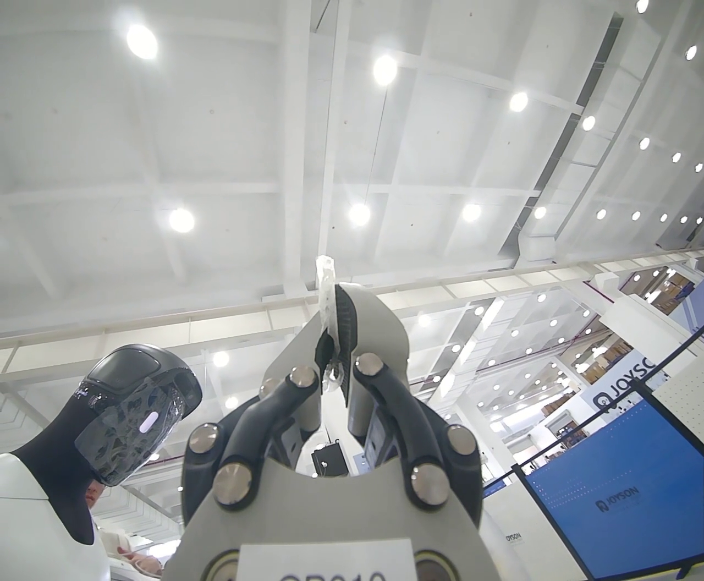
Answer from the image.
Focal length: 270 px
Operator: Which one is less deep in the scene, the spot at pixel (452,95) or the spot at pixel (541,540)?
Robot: spot at pixel (541,540)
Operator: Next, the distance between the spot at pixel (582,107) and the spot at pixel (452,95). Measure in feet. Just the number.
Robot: 9.0
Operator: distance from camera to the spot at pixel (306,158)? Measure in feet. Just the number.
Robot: 13.0
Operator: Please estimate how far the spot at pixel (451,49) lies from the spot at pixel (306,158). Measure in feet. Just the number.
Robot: 8.5
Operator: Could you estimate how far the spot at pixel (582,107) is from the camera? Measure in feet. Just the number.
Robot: 14.1
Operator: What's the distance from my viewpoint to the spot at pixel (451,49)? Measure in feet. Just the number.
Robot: 11.3
